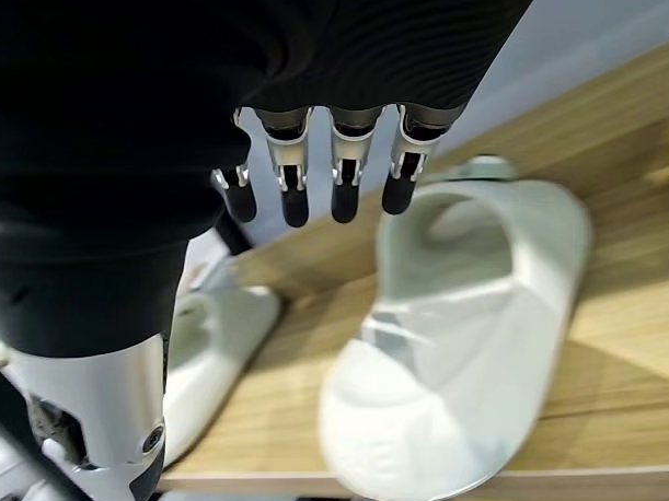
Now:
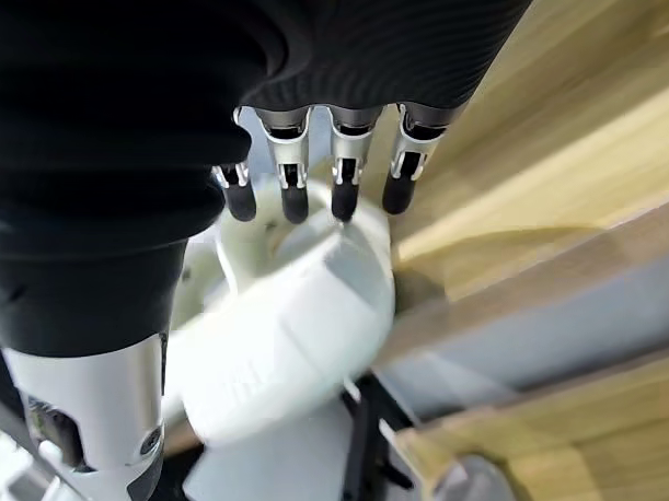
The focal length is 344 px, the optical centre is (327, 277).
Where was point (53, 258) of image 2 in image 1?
on the gripper
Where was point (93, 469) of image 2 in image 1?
on the gripper
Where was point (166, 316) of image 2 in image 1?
on the gripper
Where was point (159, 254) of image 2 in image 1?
on the gripper
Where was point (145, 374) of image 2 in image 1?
on the gripper
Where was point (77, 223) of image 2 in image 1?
on the gripper
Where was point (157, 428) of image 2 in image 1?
on the gripper
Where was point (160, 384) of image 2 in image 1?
on the gripper
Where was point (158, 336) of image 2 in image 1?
on the gripper
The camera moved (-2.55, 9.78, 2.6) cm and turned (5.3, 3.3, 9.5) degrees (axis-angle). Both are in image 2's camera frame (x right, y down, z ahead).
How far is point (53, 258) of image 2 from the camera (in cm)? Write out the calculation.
Same point in image 1: it moves with the camera, so can't triangulate
Estimated depth ≈ 5.2 cm
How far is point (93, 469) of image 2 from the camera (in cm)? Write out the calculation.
Same point in image 1: it moves with the camera, so can't triangulate
Estimated depth ≈ 7.6 cm
